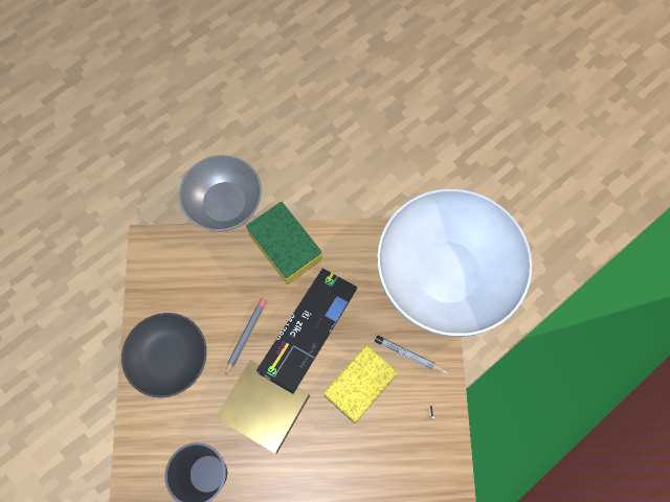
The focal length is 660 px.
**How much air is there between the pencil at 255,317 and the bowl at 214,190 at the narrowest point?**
10.6 centimeters

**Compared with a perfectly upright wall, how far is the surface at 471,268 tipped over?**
90 deg

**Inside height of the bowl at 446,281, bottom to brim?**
5.7 centimeters

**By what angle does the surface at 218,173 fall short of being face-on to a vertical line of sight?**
46 deg

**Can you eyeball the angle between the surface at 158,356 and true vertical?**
90 deg

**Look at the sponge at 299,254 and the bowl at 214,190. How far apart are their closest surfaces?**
0.5 centimeters

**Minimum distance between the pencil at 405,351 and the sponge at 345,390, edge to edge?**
1.3 centimeters

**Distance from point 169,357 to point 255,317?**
13.0 centimeters

